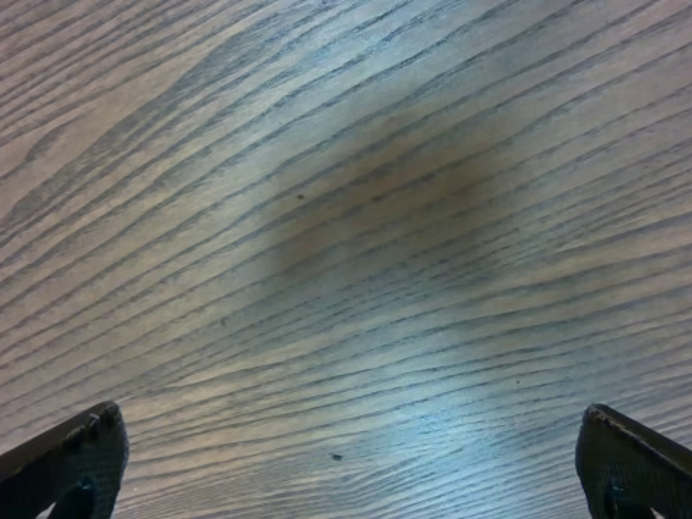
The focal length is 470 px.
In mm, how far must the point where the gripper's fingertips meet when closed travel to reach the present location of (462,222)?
106

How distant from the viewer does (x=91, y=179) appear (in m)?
0.19

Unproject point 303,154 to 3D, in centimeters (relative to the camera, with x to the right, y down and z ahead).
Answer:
(-1.6, -4.0, 17.7)

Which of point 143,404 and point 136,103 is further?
point 143,404

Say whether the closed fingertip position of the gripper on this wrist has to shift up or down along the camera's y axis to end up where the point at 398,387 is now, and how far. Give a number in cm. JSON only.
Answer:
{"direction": "down", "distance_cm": 2.1}

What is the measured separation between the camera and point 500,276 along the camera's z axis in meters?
0.18

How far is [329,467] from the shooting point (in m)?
0.22

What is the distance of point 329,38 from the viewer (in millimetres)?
163

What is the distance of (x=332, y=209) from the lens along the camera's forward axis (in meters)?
0.18

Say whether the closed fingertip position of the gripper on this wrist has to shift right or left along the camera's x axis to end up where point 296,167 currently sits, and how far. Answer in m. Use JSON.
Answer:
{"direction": "left", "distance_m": 0.019}

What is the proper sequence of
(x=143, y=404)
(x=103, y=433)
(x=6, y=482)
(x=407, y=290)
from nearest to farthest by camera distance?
(x=6, y=482) < (x=103, y=433) < (x=407, y=290) < (x=143, y=404)

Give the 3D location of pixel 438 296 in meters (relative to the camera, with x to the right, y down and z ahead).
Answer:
(0.038, 0.015, 0.188)

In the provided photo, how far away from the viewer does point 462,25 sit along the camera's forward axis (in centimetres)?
15.7

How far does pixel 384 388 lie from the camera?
8.02 inches

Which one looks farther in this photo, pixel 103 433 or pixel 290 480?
pixel 290 480

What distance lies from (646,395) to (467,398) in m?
0.07

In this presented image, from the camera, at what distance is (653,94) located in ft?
0.52

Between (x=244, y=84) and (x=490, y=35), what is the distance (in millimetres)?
89

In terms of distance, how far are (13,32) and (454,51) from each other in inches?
6.47

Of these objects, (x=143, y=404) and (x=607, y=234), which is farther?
(x=143, y=404)

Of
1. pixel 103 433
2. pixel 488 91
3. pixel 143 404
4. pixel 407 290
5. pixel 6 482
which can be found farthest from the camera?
pixel 143 404

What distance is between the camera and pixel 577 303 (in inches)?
7.18

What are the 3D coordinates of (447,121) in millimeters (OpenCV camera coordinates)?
(37, -50, 167)

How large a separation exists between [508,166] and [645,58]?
5.5 cm

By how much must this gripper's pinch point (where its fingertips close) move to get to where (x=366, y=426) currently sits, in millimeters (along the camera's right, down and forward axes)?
(9, 41, 116)

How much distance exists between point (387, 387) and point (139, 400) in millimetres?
117

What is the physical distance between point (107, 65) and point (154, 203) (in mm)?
54
